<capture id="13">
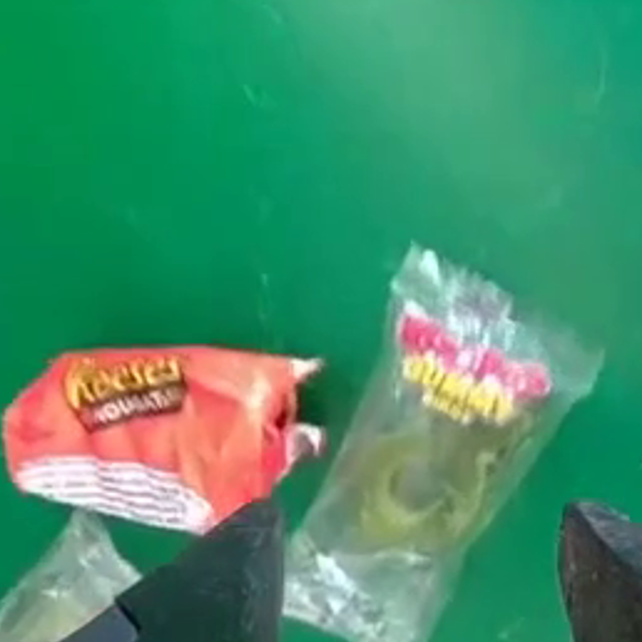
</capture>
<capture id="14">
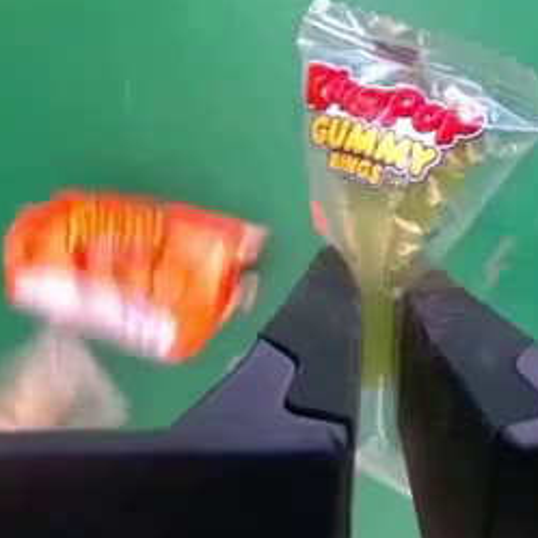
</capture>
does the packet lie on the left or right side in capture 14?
right

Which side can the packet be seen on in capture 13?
right

